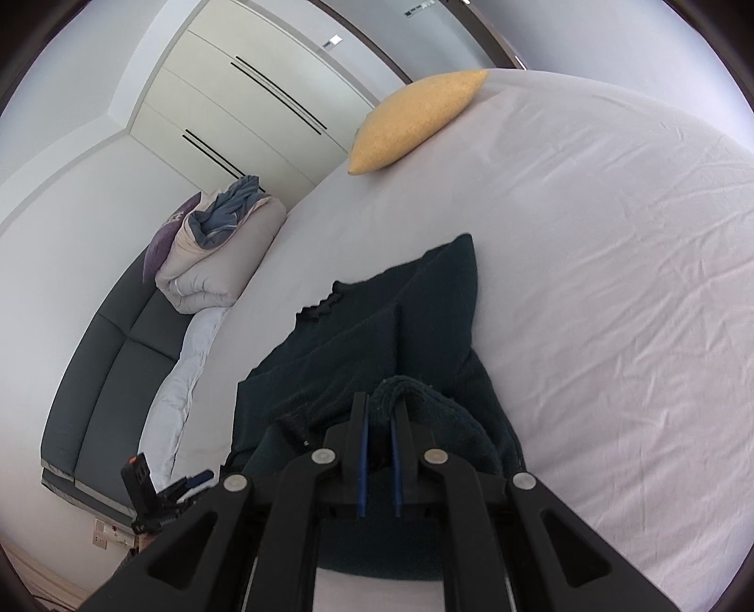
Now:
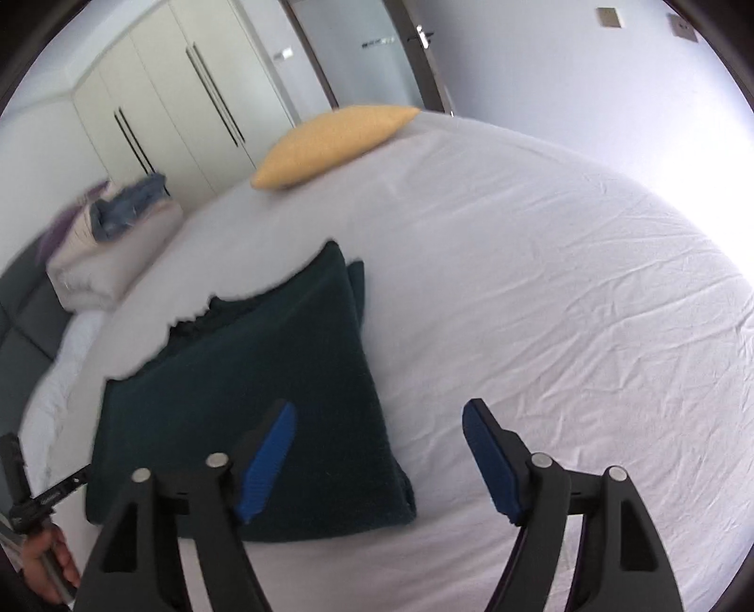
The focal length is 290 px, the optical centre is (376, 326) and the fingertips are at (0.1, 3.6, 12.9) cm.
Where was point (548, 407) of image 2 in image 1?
[641, 369]
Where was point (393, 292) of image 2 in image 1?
[504, 264]
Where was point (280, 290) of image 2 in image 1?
[400, 269]
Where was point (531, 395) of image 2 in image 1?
[627, 357]
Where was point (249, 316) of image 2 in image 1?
[373, 297]
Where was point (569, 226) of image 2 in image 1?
[654, 180]
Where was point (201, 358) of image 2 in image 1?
[330, 342]
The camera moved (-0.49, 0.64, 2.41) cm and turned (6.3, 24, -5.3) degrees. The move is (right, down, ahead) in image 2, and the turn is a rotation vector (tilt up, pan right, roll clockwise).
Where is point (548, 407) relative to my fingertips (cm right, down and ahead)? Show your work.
In image 1: (641, 369)
Lens distortion: too large to triangulate
Estimated depth ≈ 14.4 cm
Right of the camera ≈ 10.1 cm
Down from the camera ≈ 4.8 cm
From the fingertips = (right, down, depth) - fingertips = (10.1, 4.8, 14.4) - (0.1, 3.6, 12.9) = (10.0, 1.2, 1.5) cm
Would the fingertips close on that exact spot? no
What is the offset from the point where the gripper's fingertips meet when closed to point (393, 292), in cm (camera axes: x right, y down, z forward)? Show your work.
In image 1: (504, 264)
Lens distortion: too large to triangulate
Estimated depth ≈ 25.5 cm
Right of the camera = (x - centre x) × depth / focal length = (393 - 376) × 25.5 / 290 = 1.5 cm
Down from the camera = (y - centre y) × depth / focal length = (292 - 326) × 25.5 / 290 = -3.0 cm
From the fingertips = (right, down, depth) - fingertips = (1.5, -3.0, 25.5) - (0.1, 3.6, 12.9) = (1.4, -6.6, 12.6) cm
Would the fingertips close on that exact spot? no
